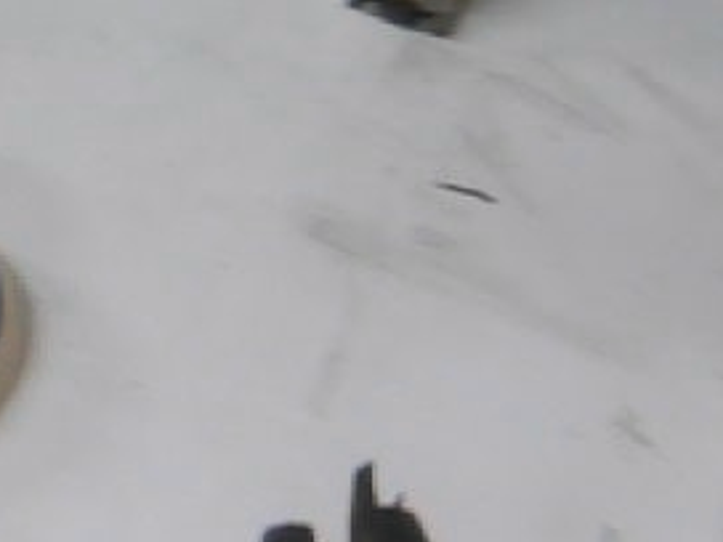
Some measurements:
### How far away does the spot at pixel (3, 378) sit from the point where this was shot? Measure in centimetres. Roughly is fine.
29cm.

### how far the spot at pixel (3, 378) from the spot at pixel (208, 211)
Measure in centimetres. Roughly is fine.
6cm.

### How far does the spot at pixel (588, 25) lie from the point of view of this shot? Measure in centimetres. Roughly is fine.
33cm.

